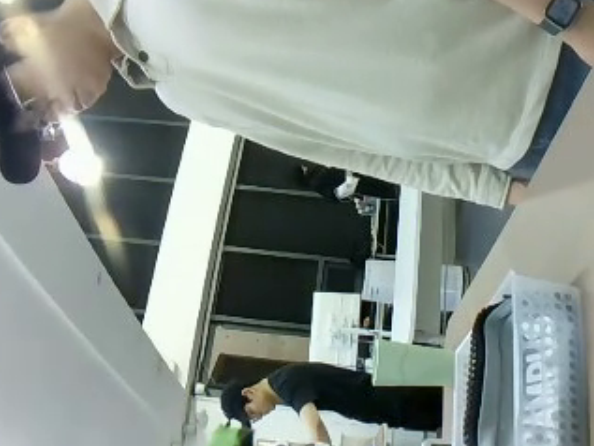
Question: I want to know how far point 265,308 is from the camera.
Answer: 5.96 metres

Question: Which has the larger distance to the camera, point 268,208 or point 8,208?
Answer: Point 268,208

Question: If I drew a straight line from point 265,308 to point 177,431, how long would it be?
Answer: 1.33 metres

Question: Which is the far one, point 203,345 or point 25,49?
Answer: Point 203,345

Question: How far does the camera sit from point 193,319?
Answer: 5.69 metres

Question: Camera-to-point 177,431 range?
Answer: 5.51 metres

